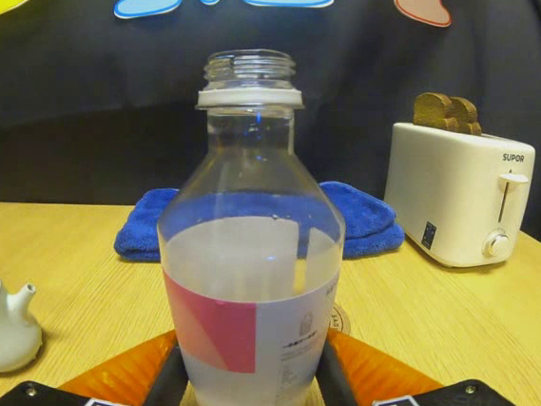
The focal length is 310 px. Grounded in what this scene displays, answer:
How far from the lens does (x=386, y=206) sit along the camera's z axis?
370 millimetres

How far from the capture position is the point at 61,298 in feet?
0.767

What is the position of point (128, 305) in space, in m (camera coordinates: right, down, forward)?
(-0.127, 0.106, 0.240)

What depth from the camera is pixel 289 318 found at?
3.13 inches

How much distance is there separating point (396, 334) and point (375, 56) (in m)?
0.469

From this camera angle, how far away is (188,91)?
0.440 meters

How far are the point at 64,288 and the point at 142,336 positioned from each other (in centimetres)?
12.3

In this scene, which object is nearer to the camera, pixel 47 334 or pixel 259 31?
pixel 47 334

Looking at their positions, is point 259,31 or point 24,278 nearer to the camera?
point 24,278

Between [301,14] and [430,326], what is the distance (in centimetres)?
51.1

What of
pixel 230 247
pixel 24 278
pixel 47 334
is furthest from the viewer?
pixel 24 278

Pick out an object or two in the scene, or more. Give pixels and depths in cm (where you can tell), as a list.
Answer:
- wooden table (492, 328)
- folded blue towel (361, 219): 36.5 cm
- water bottle (252, 270)
- coaster (339, 321): 22.8 cm
- white toaster (461, 195): 27.5 cm

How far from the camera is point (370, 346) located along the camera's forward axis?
0.114 metres

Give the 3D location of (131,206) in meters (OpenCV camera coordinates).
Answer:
(-0.249, 0.008, 0.507)

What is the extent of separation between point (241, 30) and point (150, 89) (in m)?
0.183

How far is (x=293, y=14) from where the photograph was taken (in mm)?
405

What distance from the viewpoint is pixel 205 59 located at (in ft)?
1.383

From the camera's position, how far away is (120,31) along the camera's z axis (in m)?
0.384
